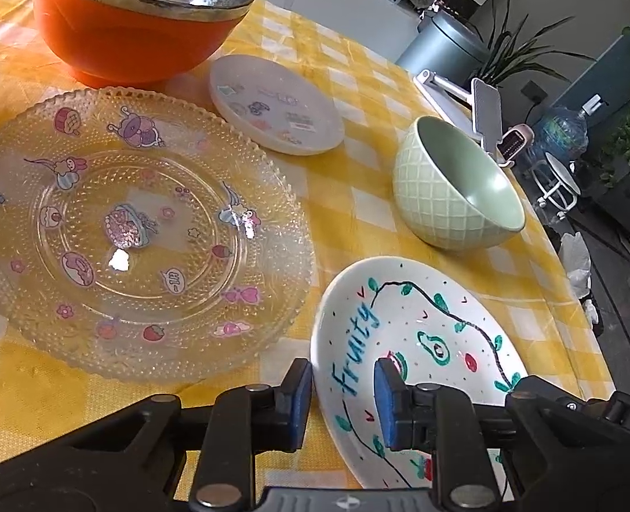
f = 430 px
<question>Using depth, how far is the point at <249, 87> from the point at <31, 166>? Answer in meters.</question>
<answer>0.161</answer>
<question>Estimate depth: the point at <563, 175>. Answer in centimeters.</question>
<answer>172.5</answer>
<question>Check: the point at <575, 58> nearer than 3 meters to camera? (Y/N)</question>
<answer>Y</answer>
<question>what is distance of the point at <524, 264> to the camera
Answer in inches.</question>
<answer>13.3</answer>
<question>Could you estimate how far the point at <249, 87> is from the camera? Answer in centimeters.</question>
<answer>26.9</answer>
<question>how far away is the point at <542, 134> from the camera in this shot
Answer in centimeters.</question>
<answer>193.2</answer>
